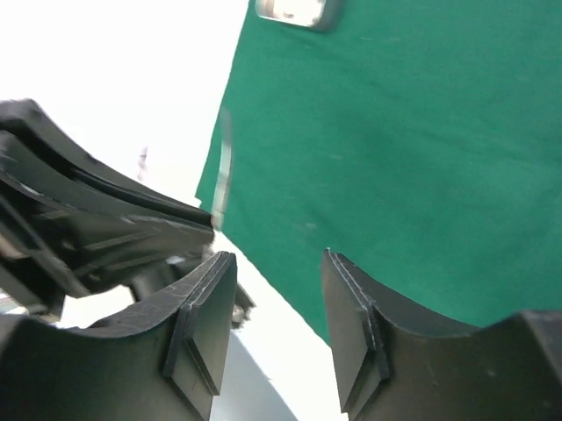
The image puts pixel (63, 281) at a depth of 7.3 inches.
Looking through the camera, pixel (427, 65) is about 11.7 inches away.
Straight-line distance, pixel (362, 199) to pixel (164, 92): 17.1 inches.
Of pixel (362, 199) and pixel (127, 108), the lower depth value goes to pixel (362, 199).
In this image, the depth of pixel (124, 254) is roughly 7.9 inches.
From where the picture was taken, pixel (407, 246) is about 13.1 inches away.
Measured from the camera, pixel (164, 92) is 24.2 inches away.
